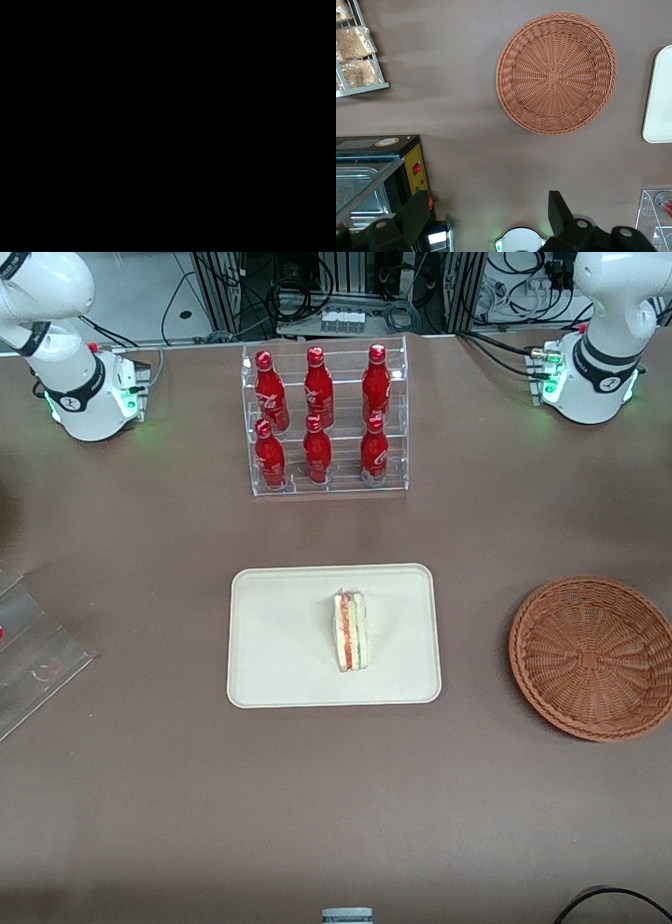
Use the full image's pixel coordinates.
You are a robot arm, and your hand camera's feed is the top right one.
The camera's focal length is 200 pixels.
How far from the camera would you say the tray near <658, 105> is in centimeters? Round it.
56
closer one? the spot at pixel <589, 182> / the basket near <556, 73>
basket near <556, 73>
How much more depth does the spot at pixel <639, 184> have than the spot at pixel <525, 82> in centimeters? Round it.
10
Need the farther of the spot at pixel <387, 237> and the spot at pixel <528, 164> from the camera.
spot at pixel <528, 164>
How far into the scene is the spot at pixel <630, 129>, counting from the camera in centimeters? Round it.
59
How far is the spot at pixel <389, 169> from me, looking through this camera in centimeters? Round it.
46
